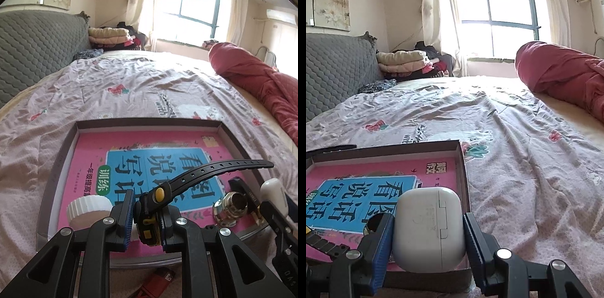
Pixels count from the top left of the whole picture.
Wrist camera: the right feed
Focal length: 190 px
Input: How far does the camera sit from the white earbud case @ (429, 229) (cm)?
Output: 10 centimetres
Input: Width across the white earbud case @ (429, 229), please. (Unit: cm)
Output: 4 centimetres
